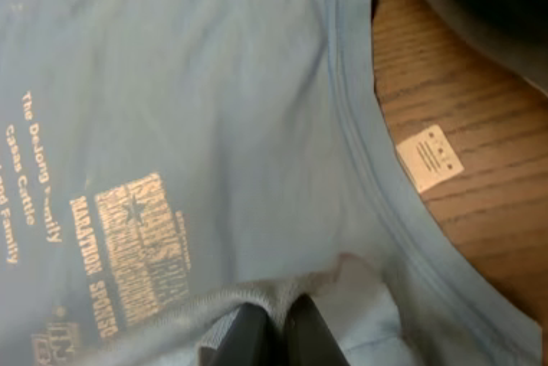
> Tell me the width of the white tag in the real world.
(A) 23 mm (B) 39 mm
A
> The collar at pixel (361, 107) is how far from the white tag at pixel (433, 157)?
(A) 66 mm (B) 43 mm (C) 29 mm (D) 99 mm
B
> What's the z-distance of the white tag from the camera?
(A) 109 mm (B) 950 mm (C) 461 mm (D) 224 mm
D
